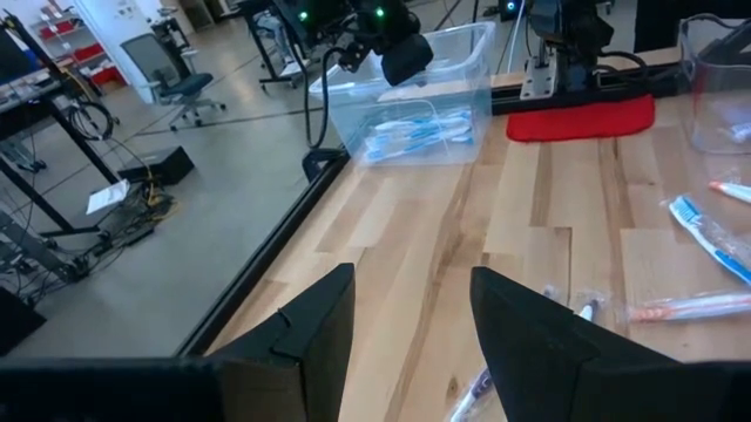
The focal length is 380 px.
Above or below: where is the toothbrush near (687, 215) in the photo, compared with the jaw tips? In the photo, the toothbrush near (687, 215) is above the jaw tips.
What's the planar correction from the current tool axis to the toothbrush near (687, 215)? The in-plane displacement from the gripper axis to the toothbrush near (687, 215) amounts to 28.2 centimeters right and 6.7 centimeters down.
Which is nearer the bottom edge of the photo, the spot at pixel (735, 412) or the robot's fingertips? The spot at pixel (735, 412) is closer to the bottom edge than the robot's fingertips.
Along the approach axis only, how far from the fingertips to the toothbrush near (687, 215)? Measured along the approach axis, the fingertips are short of the toothbrush near (687, 215) by 24.0 centimeters.
